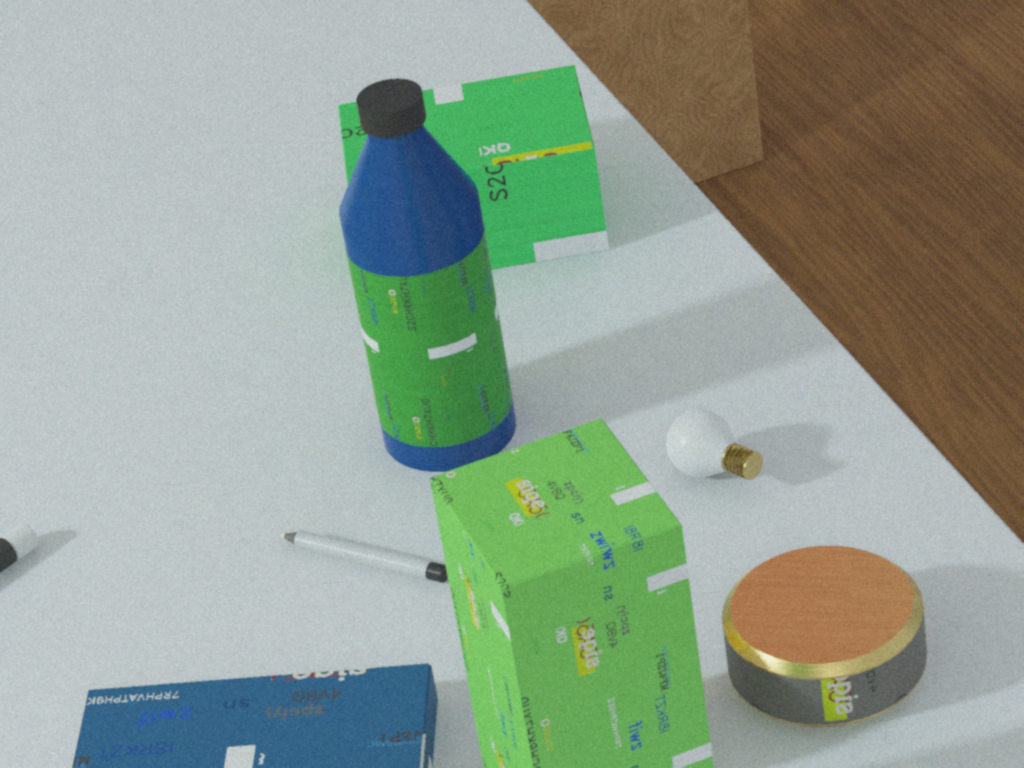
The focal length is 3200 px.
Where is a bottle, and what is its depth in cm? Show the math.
Position in the image: (424, 290)
Edges: (353, 287), (489, 261)
Span in pixels = √((489 - 353)² + (287 - 261)²) = 138 px
True span ≈ 6.3 cm
Depth = focal length × true span / span in pixels = 3200 × 6.3 / 138 = 146.1 cm
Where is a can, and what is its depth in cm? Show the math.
Position in the image: (825, 636)
Edges: (725, 647), (924, 625)
Span in pixels = √((924 - 725)² + (647 - 625)²) = 200 px
True span ≈ 8.3 cm
Depth = focal length × true span / span in pixels = 3200 × 8.3 / 200 = 132.8 cm
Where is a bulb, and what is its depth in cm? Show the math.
Position in the image: (709, 447)
Edges: (690, 474), (732, 431)
Span in pixels = √((732 - 690)² + (474 - 431)²) = 60 px
True span ≈ 2.8 cm
Depth = focal length × true span / span in pixels = 3200 × 2.8 / 60 = 149.3 cm
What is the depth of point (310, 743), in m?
1.339
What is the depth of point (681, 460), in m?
1.469
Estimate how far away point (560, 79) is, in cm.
166.8
